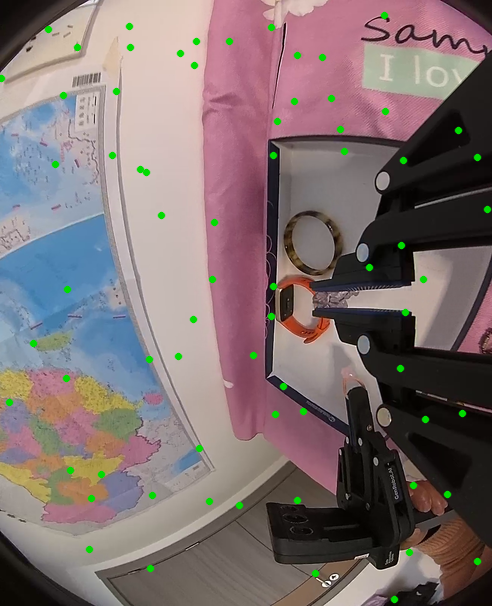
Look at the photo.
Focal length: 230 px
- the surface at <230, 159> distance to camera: 21.7 centimetres
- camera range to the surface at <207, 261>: 29.2 centimetres
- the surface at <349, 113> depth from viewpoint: 13.1 centimetres
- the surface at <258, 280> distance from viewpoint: 32.5 centimetres
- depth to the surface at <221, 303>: 31.6 centimetres
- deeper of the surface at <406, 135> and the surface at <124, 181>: the surface at <124, 181>
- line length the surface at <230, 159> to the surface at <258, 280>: 16.8 centimetres
